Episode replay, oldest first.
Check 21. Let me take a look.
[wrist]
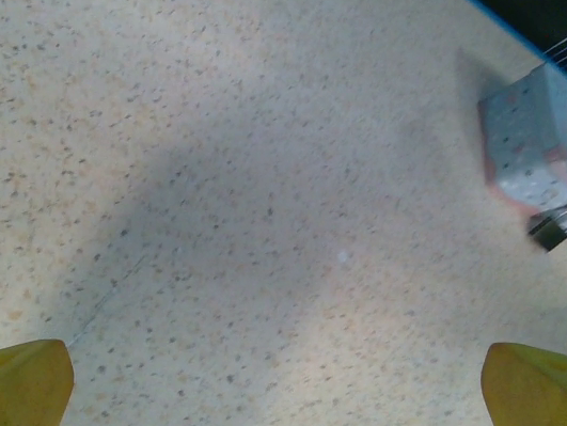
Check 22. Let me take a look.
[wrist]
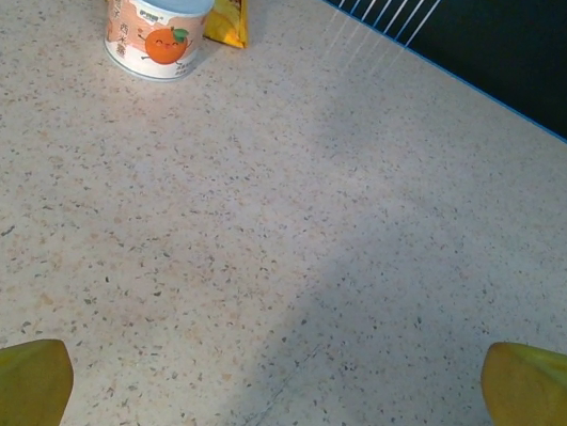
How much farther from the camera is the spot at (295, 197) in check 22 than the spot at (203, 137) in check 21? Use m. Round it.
0.06 metres
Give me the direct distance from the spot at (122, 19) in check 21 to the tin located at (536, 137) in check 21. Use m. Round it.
~0.38 metres
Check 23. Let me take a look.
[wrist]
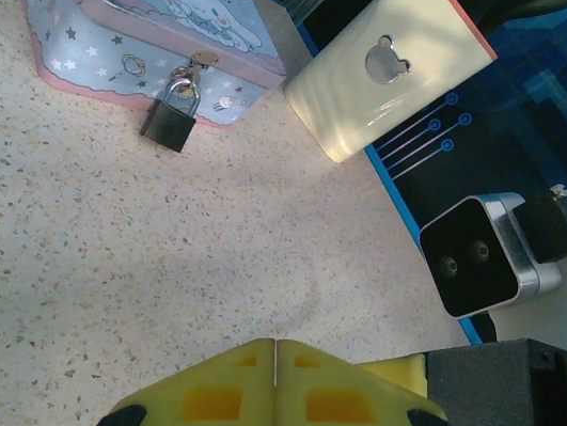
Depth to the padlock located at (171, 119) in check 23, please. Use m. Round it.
~0.29 metres
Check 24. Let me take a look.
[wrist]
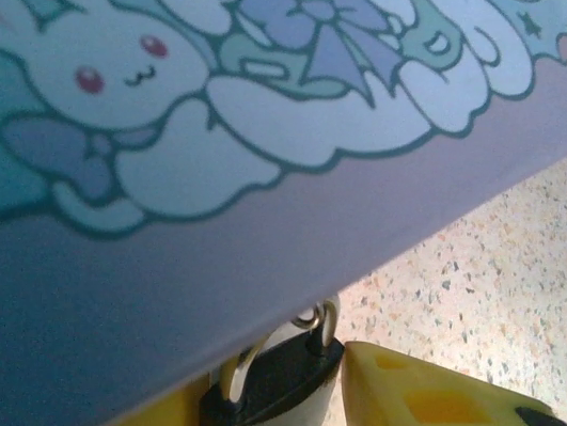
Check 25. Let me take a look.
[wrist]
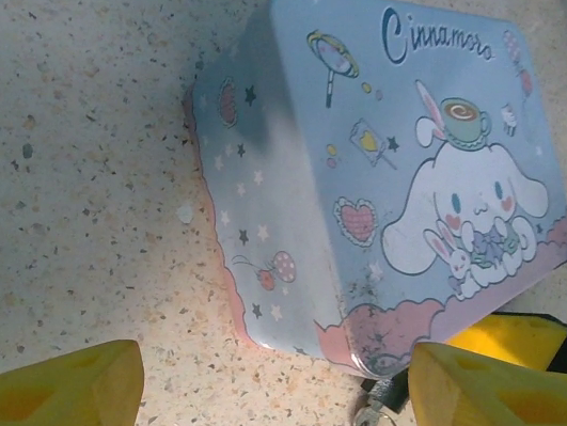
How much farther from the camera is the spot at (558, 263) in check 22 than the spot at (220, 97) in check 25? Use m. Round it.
0.26 metres
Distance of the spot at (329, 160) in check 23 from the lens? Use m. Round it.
~0.51 metres
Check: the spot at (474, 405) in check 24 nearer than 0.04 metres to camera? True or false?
false
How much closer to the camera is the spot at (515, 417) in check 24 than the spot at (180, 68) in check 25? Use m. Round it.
0.13 metres
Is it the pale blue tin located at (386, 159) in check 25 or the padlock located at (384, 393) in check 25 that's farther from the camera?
the padlock
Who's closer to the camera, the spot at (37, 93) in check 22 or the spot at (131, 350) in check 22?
the spot at (131, 350) in check 22
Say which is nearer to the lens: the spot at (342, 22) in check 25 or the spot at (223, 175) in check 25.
the spot at (342, 22) in check 25
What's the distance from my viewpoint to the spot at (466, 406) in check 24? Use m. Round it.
~0.07 metres
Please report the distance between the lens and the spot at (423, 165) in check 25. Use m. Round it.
~0.16 metres
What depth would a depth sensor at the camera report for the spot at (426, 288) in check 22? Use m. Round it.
~0.33 metres
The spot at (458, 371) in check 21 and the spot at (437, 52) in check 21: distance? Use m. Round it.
~0.34 metres
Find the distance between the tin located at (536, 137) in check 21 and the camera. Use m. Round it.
~0.40 metres
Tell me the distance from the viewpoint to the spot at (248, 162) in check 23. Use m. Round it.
~0.38 metres
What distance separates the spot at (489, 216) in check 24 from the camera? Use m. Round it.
~0.17 metres
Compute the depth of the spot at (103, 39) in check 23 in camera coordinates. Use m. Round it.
~0.24 metres
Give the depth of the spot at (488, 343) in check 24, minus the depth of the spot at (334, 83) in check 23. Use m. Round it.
-0.32 metres
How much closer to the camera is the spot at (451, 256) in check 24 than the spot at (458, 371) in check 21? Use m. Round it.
0.17 metres
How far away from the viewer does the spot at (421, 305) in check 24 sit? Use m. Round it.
~0.14 metres
